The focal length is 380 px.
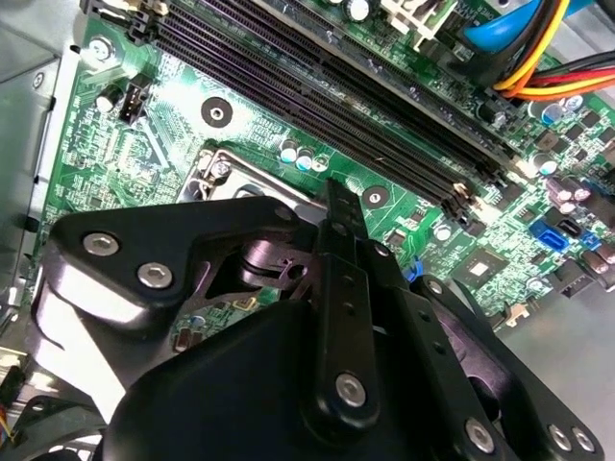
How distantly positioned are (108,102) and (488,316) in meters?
0.212

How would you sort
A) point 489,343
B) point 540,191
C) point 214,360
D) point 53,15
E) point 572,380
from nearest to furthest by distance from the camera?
1. point 214,360
2. point 489,343
3. point 53,15
4. point 540,191
5. point 572,380

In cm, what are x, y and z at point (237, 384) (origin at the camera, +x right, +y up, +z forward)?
(-1.2, -2.7, 6.4)

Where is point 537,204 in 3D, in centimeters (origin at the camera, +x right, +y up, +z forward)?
(10.5, 1.1, 17.2)

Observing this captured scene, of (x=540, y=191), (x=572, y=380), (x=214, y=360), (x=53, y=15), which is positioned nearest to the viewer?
(x=214, y=360)

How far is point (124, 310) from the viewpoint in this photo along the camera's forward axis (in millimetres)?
67

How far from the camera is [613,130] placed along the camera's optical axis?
150mm

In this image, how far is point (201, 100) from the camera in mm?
142

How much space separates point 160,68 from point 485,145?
0.117m

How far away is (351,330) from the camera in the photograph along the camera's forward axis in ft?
0.257

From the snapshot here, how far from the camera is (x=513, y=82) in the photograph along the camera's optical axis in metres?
0.107

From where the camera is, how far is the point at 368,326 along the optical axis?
0.271 feet

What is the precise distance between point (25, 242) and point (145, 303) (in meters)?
0.166

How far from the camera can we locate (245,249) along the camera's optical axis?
4.43 inches

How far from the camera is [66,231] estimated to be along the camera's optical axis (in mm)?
70

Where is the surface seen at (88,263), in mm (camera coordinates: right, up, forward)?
(-38, -6, 67)

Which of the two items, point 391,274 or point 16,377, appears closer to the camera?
point 391,274

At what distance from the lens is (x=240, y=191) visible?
0.161 metres

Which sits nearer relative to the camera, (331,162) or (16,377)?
(331,162)

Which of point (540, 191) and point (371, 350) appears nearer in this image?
point (371, 350)

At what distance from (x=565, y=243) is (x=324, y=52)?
14.0 centimetres

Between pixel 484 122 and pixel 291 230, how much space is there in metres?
0.093

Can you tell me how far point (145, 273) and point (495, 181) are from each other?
0.434 feet
